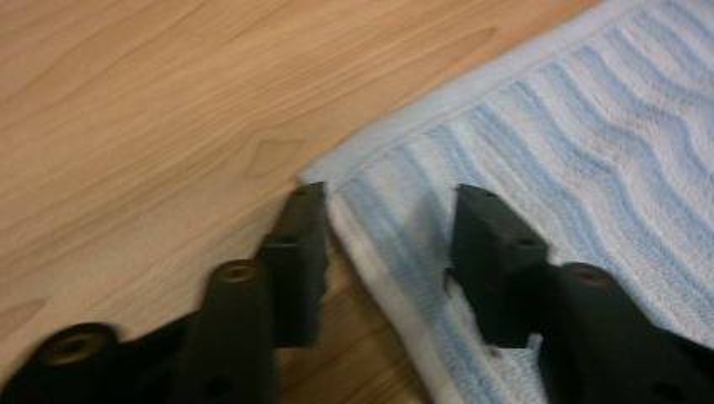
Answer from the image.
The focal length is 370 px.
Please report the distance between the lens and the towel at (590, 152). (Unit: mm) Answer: Roughly 133 millimeters from the viewpoint.
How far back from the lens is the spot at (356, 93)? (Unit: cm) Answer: About 13.2 centimeters.
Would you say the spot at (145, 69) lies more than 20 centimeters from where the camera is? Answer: No
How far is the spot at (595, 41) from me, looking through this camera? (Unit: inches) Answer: It's about 6.0 inches away.
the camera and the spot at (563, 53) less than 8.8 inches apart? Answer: Yes
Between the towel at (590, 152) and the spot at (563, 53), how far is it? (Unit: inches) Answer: Just about 1.8 inches.
